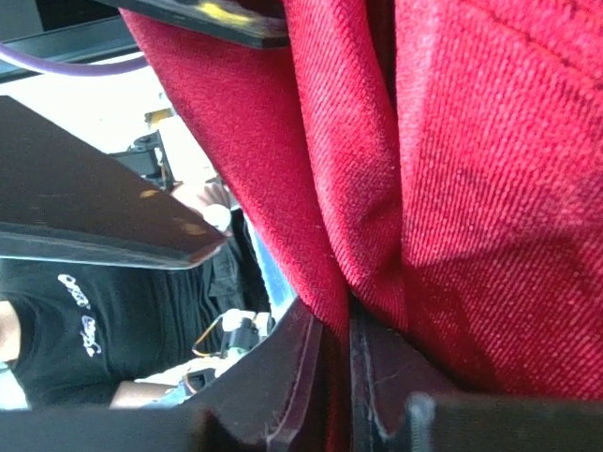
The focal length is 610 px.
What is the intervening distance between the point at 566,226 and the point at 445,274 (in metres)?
0.028

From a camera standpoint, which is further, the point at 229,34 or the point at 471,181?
the point at 229,34

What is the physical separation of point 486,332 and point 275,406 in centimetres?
3.3

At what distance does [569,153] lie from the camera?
0.064 m

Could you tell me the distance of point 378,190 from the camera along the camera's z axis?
0.102 metres

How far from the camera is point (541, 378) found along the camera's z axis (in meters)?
0.081

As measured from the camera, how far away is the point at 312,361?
3.90 inches

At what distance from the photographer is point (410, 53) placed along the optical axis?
0.083 meters

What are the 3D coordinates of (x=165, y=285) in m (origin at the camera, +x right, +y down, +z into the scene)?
(-0.236, 0.105, 1.069)

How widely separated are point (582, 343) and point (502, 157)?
0.025 meters

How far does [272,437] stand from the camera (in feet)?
0.224

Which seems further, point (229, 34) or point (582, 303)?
point (229, 34)

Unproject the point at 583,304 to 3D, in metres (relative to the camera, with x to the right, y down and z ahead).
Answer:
(0.034, 0.009, 0.070)

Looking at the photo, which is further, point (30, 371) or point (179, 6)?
point (30, 371)

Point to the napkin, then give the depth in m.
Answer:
(584, 182), 0.063 m

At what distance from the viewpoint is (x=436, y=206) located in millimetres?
88

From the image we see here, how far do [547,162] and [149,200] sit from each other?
0.295 ft

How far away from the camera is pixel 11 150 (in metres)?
0.131
